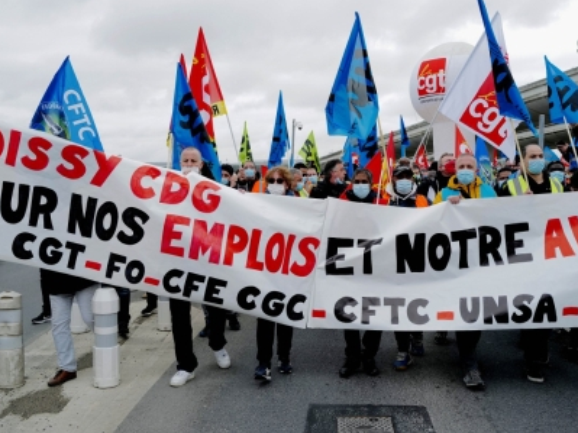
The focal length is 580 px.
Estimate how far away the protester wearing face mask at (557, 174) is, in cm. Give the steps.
Endpoints: (550, 162), (564, 190)
Physical size ≈ 42.2 cm
Size in the image = √((564 - 550)² + (190 - 162)²) = 31 px
Depth = focal length · physical size / size in the image = 580 · 42.2 / 31 = 789.5 cm
